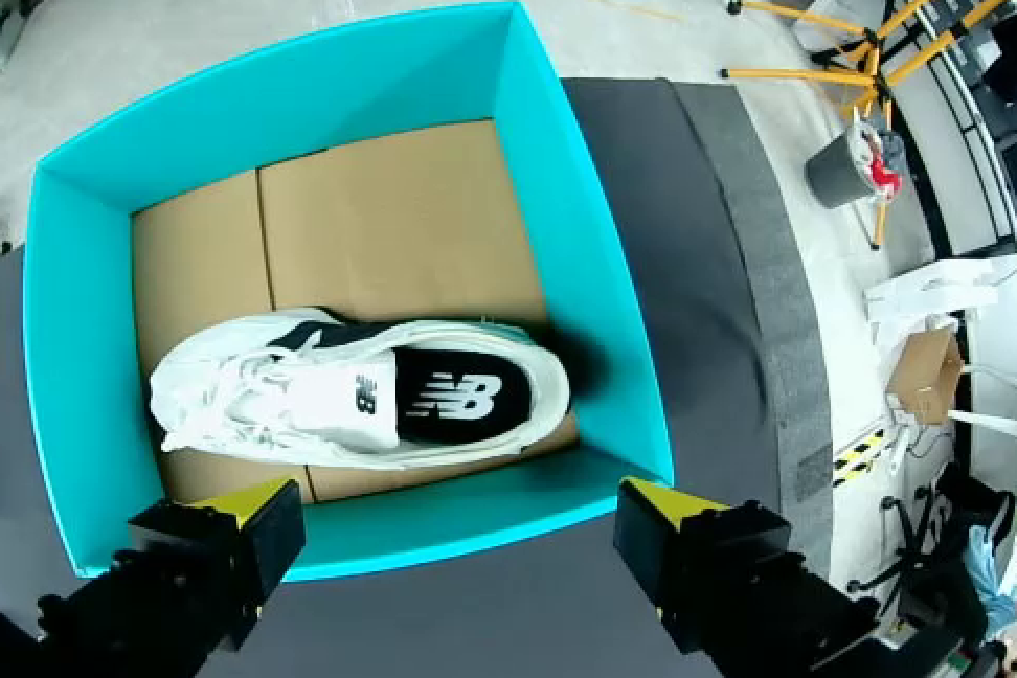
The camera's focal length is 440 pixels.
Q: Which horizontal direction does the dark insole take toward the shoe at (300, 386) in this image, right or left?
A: Left
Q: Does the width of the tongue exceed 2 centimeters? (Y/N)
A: Y
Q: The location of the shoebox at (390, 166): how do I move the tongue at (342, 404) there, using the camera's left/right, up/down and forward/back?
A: Right by 0.6 centimeters; up by 17.3 centimeters; forward by 11.4 centimeters
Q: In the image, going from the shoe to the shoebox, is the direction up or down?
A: Up
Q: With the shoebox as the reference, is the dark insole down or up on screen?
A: Down
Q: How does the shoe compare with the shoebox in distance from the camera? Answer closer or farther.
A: Closer
